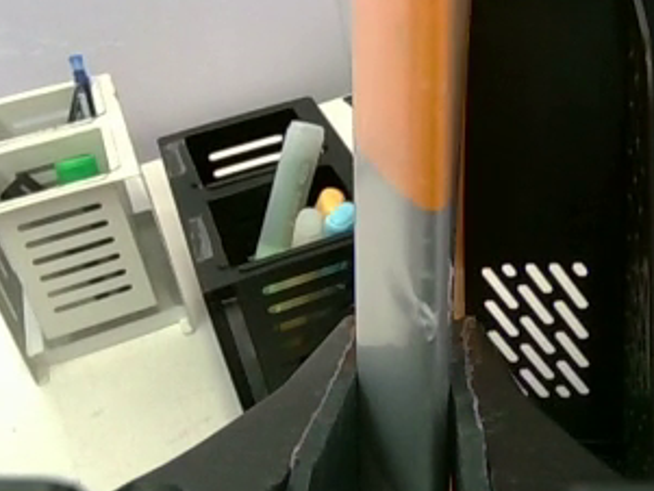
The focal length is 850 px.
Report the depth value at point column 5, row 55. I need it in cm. 79.3
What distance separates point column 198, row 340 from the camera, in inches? 24.0
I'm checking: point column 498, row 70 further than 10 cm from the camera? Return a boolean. True
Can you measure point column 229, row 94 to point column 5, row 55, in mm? 207
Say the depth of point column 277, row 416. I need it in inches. 4.0
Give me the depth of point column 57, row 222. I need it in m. 0.556
